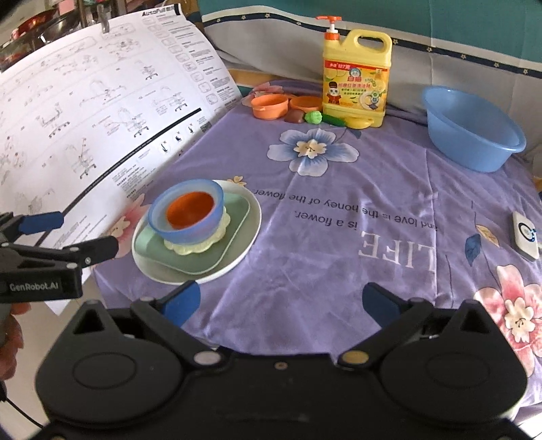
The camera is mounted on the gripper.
Between the blue bowl near (190, 230) and the orange bowl near (190, 204), the one closer to the camera is the blue bowl.
Measured in 3D, the distance from the pale yellow scalloped dish near (192, 248) to the blue bowl near (190, 230) is 0.034 m.
The point at (192, 393) and the orange bowl near (190, 204) are 0.305 m apart.
From where the picture was taken, the white round plate near (250, 220) is about 0.322 m away.
The distance separating the point at (336, 77) and the white round plate near (250, 220) is roughly 0.386 m.
